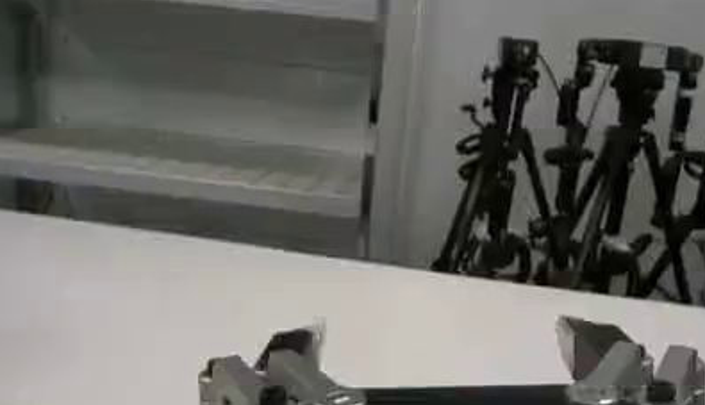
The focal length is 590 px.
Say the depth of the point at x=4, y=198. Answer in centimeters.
160.5 centimeters
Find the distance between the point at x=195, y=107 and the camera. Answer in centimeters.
156.1 centimeters
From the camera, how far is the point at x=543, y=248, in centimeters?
124.2 centimeters
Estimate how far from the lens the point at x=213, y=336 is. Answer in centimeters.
48.7 centimeters
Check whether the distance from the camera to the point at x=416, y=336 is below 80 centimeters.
yes
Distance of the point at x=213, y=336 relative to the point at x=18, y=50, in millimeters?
1368 millimeters
